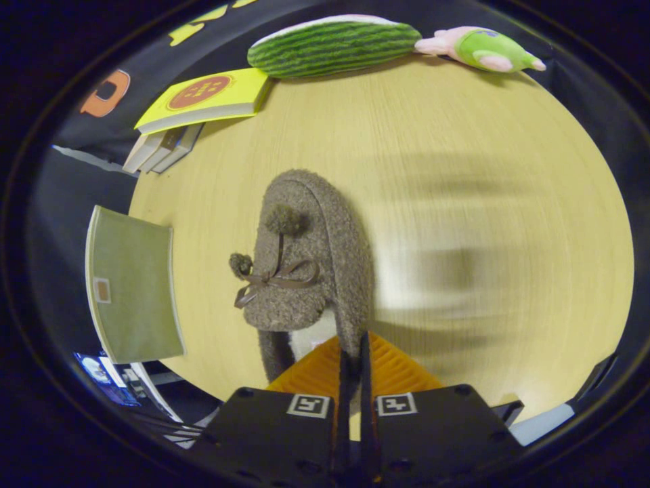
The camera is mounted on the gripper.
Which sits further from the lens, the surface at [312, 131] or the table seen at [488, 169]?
The more distant is the surface at [312, 131].

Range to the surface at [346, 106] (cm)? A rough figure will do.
Its depth is about 23 centimetres.

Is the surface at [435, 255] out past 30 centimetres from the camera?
nope

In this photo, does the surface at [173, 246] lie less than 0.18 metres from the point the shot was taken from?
nope

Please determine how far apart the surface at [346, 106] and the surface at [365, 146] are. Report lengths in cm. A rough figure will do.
About 10 centimetres apart.

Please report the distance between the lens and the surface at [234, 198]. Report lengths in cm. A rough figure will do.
I'd estimate 27 centimetres.

